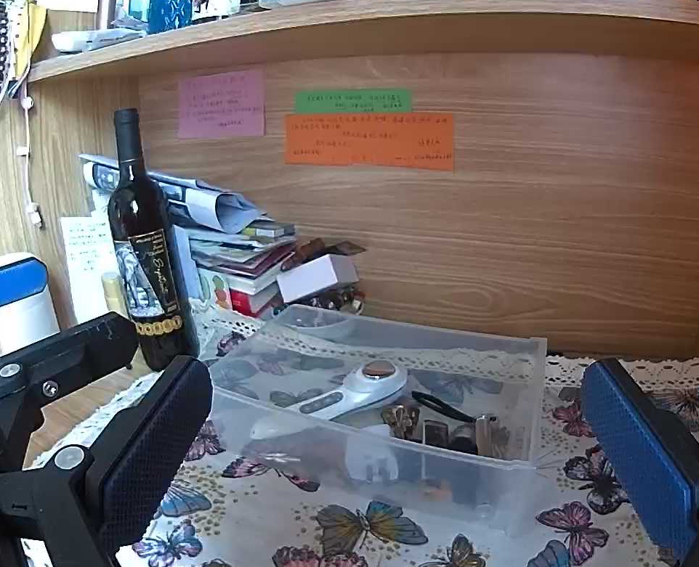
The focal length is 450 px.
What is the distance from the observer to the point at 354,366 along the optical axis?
0.485 metres

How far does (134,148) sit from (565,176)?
1.507ft

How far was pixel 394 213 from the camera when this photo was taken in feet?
1.703

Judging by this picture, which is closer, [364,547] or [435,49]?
[364,547]

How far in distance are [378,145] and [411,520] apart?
1.272 feet

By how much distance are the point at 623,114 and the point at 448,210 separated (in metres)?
0.225

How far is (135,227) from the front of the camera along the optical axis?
0.428 m

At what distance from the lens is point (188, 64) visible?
46.5 centimetres

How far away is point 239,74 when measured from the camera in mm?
521

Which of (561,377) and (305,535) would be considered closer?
(305,535)

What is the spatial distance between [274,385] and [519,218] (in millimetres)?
319

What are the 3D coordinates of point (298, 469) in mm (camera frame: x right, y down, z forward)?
(-43, 148, 334)

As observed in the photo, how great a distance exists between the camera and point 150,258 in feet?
1.448

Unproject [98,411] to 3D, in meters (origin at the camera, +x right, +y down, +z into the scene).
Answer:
(-0.267, 0.140, 0.409)

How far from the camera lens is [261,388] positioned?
0.450 meters

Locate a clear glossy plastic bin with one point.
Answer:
(479, 361)

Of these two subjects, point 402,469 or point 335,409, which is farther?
point 335,409

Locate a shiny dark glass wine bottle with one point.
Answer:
(145, 253)

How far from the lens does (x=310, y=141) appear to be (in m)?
0.525
